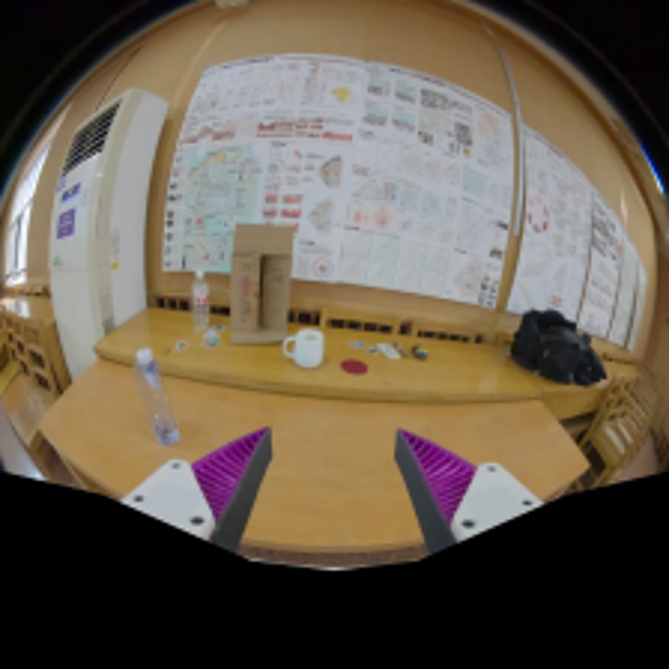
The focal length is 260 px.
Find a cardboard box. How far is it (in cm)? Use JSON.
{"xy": [261, 255], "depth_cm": 86.3}
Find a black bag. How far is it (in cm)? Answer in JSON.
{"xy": [548, 344], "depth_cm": 87.7}
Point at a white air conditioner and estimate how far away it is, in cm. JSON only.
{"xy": [117, 279], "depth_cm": 78.8}
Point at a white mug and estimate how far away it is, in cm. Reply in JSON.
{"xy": [309, 350], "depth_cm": 77.4}
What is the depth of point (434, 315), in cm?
120.1
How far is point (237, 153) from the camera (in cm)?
86.3
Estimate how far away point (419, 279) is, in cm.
111.4
